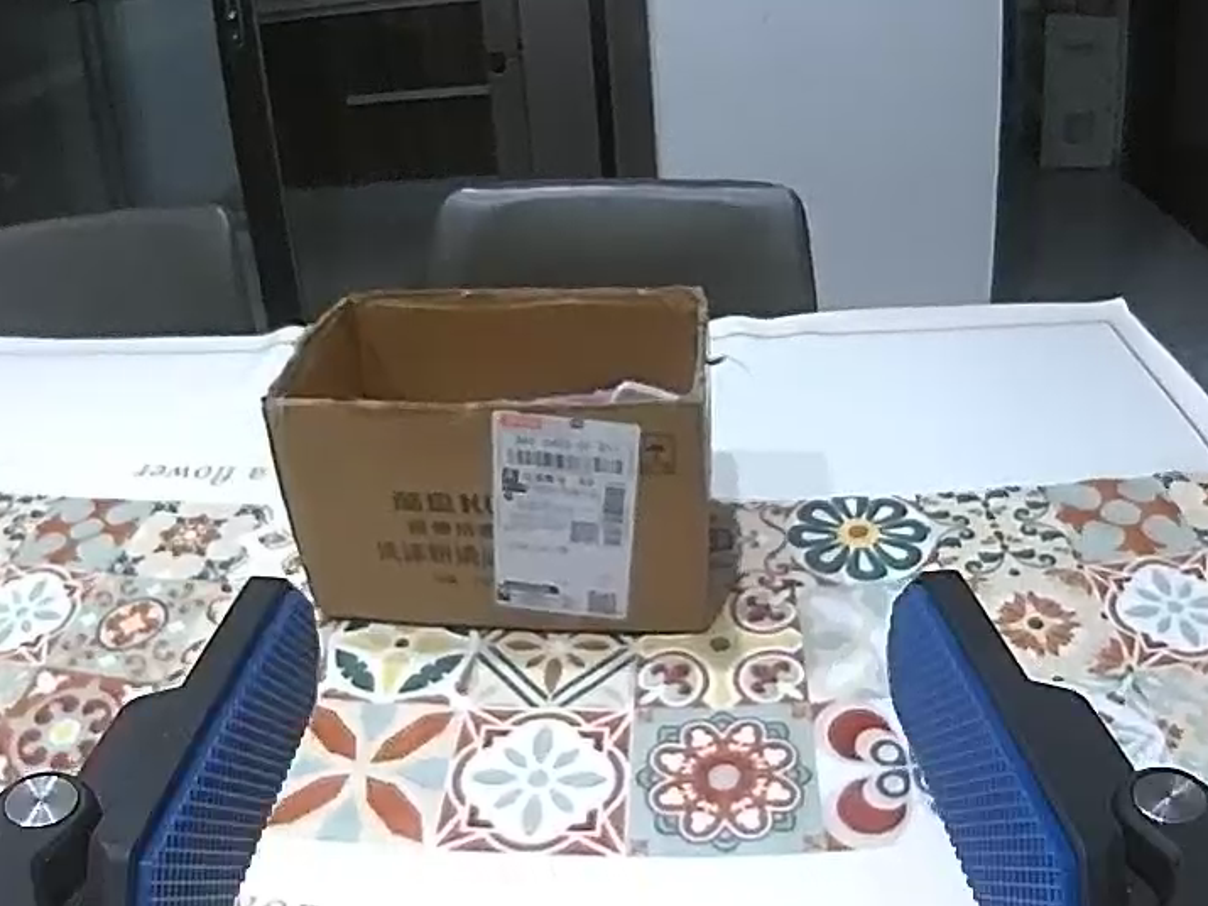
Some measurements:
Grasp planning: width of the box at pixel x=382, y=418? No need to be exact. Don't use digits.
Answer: Twenty-three centimetres
